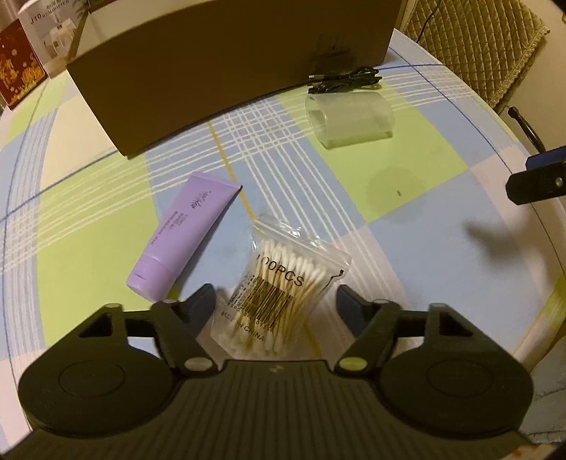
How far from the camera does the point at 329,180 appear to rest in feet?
0.688

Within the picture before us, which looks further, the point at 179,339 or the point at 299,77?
the point at 299,77

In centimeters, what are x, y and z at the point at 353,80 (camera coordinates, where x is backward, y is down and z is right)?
(-25.1, -16.2, 8.0)

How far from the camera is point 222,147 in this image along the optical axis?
0.223m

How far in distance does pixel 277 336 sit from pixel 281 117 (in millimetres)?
193

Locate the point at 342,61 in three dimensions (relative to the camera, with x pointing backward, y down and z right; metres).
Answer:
(-0.251, -0.189, 0.070)

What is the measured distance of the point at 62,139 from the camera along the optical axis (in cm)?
23.4

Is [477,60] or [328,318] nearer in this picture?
[328,318]

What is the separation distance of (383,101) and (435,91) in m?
0.143

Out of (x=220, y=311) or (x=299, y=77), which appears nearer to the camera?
(x=220, y=311)

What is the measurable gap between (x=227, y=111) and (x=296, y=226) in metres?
0.140

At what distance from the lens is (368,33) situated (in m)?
0.225

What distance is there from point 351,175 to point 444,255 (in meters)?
0.102

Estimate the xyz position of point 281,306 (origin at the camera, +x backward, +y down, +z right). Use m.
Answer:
(-0.159, 0.048, 0.001)

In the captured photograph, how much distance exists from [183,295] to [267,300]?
59 mm

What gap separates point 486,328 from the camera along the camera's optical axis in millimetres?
156

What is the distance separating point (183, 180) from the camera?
0.209 m

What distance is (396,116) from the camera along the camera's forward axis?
0.245 meters

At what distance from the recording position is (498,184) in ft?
0.707

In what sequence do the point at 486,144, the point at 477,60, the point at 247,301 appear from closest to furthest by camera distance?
the point at 247,301 → the point at 486,144 → the point at 477,60

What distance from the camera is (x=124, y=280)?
173 mm

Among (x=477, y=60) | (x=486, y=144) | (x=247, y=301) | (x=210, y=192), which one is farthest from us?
(x=477, y=60)

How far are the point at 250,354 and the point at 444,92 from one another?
1.243ft
